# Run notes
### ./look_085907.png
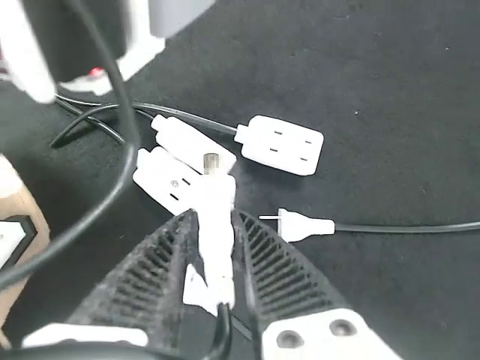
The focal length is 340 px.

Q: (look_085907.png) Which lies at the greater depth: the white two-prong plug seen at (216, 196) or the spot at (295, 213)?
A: the spot at (295, 213)
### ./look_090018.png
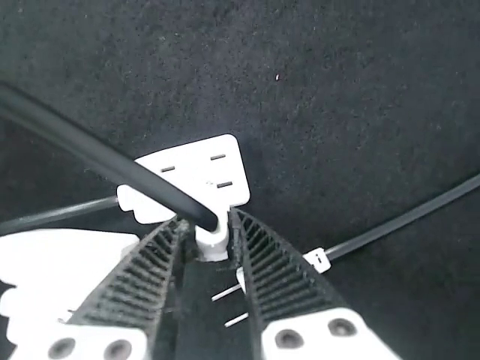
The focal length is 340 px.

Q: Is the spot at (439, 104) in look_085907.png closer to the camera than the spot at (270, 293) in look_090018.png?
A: no
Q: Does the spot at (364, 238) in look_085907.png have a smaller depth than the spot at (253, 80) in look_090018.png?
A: no
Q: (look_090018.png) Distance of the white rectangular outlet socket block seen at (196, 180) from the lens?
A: approx. 5.4 in
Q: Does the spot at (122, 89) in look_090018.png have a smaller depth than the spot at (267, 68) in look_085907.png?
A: yes
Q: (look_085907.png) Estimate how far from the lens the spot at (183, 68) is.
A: approx. 9.3 in
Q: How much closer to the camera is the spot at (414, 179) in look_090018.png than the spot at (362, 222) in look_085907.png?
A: 3.8 in
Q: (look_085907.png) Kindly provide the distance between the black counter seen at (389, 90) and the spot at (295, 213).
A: approx. 4.6 in
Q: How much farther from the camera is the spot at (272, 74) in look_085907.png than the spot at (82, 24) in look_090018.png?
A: 2.9 in
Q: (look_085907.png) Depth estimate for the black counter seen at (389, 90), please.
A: approx. 10.1 in
